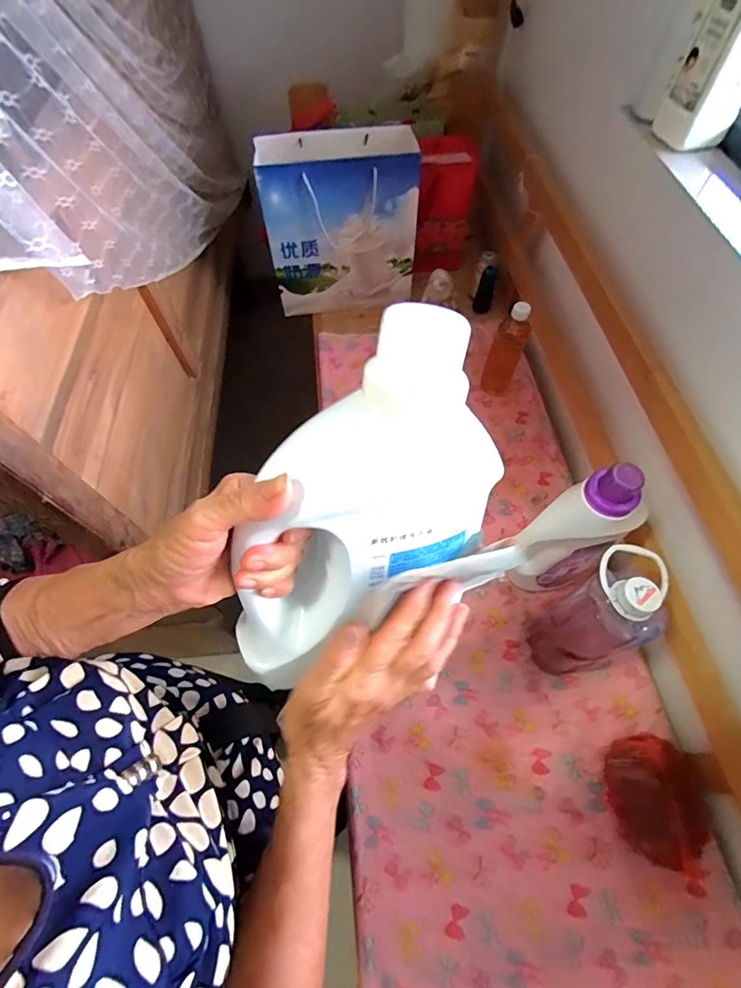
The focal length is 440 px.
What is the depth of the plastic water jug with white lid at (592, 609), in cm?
59.3
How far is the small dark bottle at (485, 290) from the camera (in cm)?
107.5
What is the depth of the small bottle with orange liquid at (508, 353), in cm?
89.7
